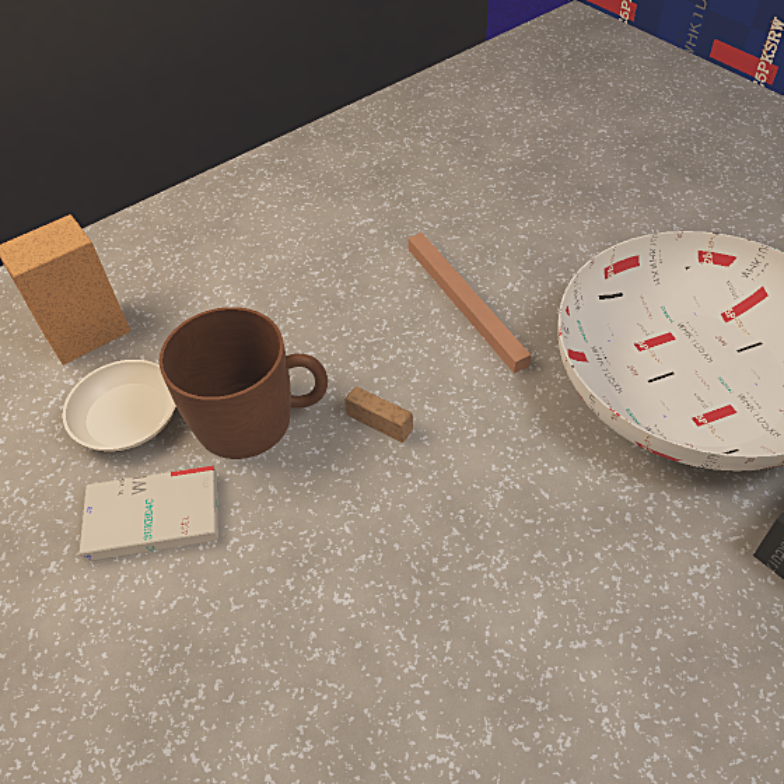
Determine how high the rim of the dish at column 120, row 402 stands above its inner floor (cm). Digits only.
1.5
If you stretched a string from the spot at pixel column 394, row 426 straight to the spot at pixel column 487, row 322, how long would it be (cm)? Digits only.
13.5
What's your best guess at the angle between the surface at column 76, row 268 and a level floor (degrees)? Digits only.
90
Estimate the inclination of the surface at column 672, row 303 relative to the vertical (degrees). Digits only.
64
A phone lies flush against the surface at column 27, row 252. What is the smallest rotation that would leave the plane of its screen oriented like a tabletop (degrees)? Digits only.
0
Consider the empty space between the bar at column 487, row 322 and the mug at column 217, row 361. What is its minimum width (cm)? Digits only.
15.0
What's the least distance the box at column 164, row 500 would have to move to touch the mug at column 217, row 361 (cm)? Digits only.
1.3
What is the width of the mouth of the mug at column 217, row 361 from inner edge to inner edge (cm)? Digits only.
8.5
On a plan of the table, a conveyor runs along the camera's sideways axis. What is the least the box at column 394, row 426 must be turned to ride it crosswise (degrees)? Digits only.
54
